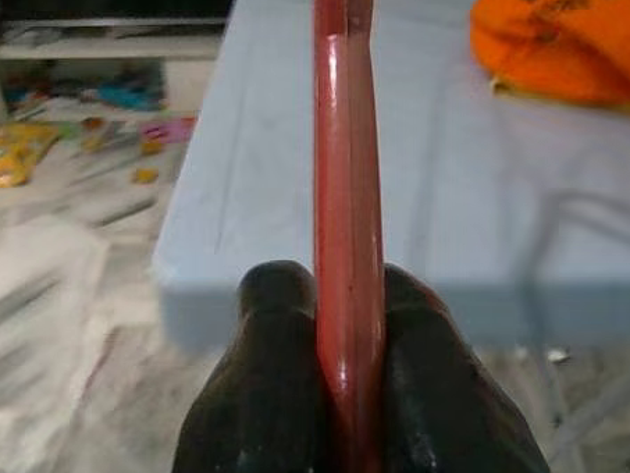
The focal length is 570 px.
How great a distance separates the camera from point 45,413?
3.406 feet

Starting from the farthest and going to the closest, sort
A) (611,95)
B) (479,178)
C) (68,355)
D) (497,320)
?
(68,355)
(611,95)
(479,178)
(497,320)

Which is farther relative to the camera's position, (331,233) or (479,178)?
(479,178)

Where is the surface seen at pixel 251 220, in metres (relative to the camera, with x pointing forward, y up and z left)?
(0.303, 0.008, 0.034)

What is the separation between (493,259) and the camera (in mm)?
280

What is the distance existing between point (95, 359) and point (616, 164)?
1066 mm

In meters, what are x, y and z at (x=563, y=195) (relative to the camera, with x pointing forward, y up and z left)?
(0.332, 0.024, -0.144)

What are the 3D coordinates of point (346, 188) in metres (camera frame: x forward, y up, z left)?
(0.076, 0.006, -0.004)

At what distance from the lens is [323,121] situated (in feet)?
0.28

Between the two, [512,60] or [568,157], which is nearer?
[568,157]

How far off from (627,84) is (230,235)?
31.1cm

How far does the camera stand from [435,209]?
318mm

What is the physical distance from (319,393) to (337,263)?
1.6 centimetres

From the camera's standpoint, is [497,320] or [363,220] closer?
[363,220]

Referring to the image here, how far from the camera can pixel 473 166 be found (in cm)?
36.1

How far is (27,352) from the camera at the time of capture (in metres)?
1.16

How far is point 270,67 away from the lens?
1.708ft

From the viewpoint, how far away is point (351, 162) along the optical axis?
0.08m

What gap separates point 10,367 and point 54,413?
0.17 meters

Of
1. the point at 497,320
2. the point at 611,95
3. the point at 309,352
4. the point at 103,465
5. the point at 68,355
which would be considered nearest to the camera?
the point at 309,352

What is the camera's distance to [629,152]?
381 millimetres

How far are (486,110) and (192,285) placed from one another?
0.28 m

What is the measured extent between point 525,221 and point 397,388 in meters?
0.27
